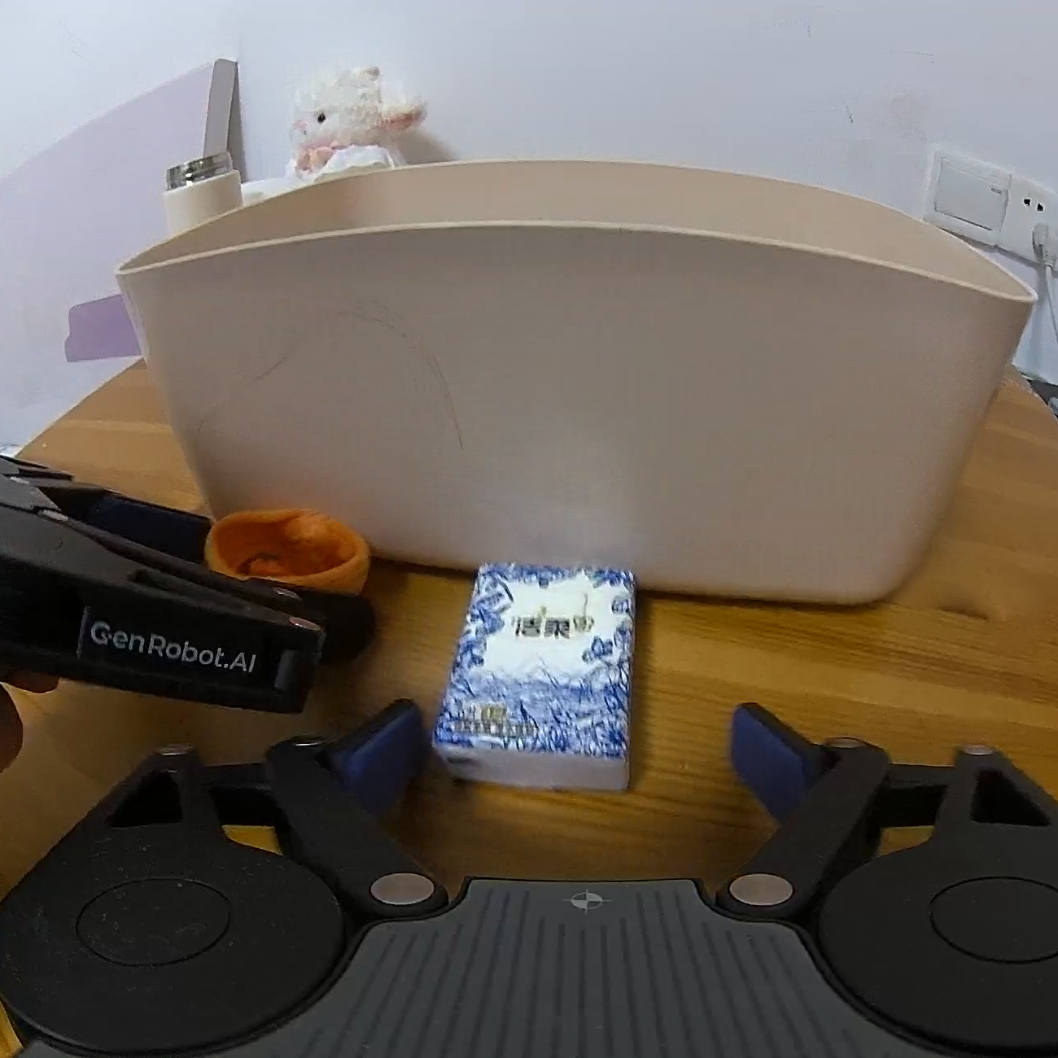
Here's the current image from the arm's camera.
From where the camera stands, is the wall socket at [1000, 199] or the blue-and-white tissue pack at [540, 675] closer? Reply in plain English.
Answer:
Between the blue-and-white tissue pack at [540, 675] and the wall socket at [1000, 199], the nearer to the camera turns out to be the blue-and-white tissue pack.
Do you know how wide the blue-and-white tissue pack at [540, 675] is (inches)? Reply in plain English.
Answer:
The blue-and-white tissue pack at [540, 675] measures 1.8 in across.
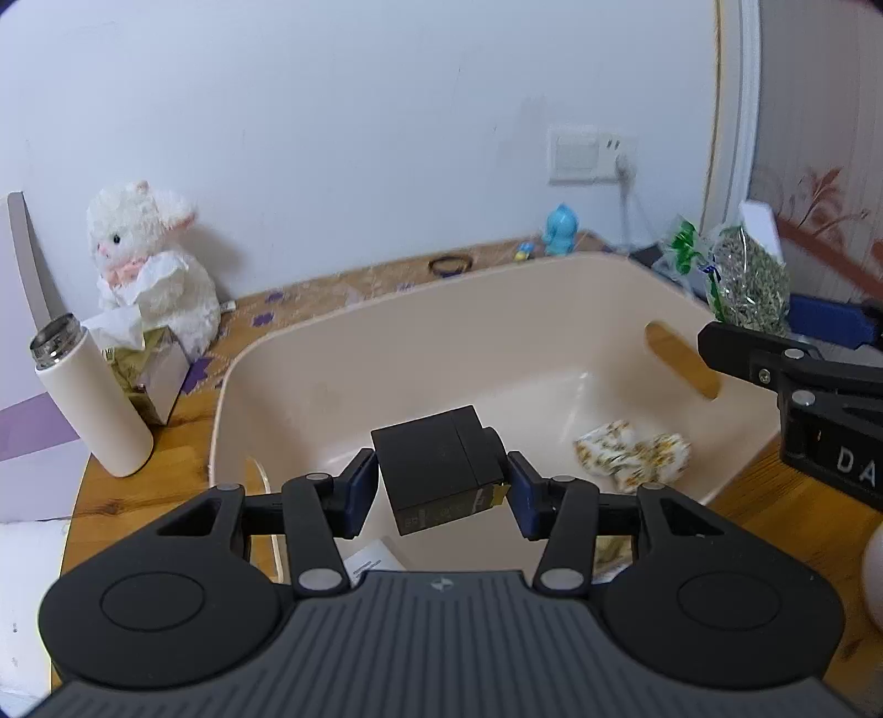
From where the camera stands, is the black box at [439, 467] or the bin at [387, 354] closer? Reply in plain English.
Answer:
Between the bin at [387, 354] and the black box at [439, 467], the nearer to the camera turns out to be the black box.
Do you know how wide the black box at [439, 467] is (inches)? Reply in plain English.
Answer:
The black box at [439, 467] measures 1.7 in across.
